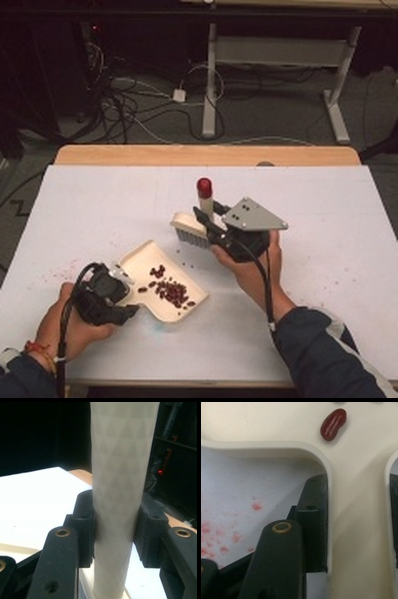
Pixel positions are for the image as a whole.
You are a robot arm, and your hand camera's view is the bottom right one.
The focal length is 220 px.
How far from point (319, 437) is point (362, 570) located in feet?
0.208

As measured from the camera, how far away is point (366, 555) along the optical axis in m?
0.092

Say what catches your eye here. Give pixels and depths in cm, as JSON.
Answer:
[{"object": "pan", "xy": [254, 415], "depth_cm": 11.2}]

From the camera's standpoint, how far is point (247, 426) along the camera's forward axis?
0.111 m

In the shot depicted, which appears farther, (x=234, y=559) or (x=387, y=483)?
(x=234, y=559)

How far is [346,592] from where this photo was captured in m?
0.092

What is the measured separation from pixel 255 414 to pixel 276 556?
0.081m

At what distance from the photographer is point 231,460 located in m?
0.123

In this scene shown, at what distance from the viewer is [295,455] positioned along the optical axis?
96 mm

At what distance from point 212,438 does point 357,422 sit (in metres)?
0.066

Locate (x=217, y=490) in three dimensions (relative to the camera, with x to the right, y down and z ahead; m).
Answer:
(-0.040, -0.005, 0.122)

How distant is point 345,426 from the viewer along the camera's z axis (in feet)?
0.339

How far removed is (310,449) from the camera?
8.7 cm

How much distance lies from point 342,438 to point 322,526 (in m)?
0.053

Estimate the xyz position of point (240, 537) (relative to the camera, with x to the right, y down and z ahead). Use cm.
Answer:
(-2.8, 1.8, 11.7)

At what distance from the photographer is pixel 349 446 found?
101 mm

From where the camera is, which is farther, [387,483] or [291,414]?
[291,414]
